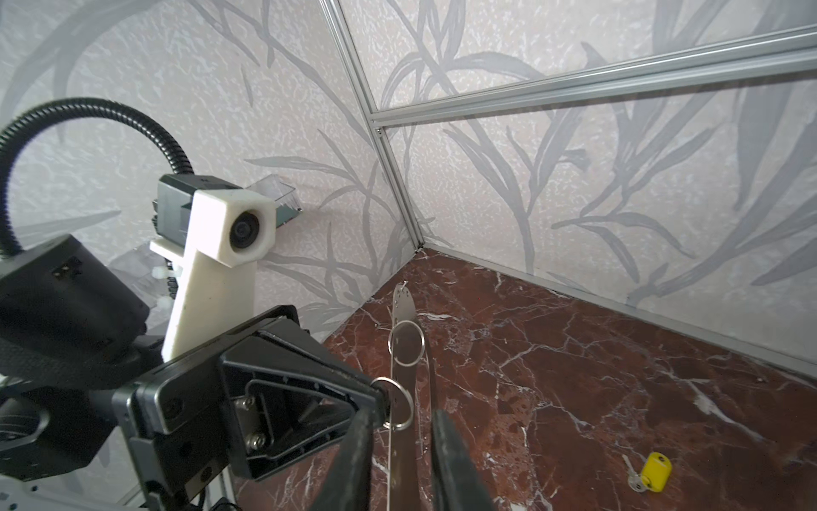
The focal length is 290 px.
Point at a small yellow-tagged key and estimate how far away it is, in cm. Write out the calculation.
Pixel: (656, 471)
Endpoints: (648, 489), (663, 454)
Apparent size = √((663 − 648)² + (489 − 454)²) = 38 px
Physical size ≈ 4.8 cm
Distance = focal length × physical size / apparent size = 290 × 4.8 / 38 = 36.6 cm
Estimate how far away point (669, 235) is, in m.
0.451
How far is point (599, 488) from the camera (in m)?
0.378
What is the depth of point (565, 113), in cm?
45.9
